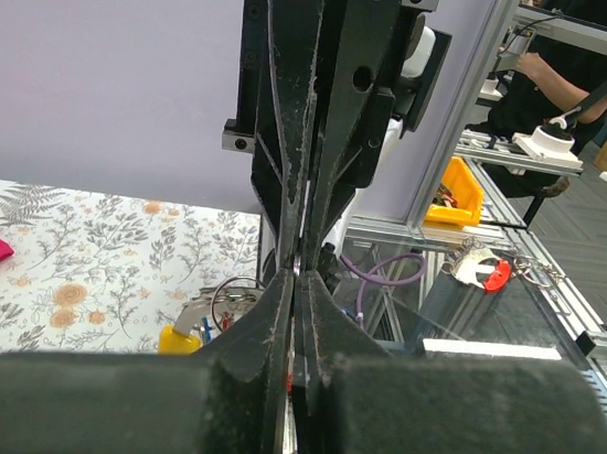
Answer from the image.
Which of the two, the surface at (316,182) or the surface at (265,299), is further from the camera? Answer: surface at (316,182)
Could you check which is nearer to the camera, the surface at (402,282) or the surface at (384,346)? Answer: surface at (384,346)
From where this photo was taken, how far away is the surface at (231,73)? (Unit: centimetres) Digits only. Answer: 69.6
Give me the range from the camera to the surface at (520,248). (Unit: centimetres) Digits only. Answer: 89.0
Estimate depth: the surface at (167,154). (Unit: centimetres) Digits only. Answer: 77.4
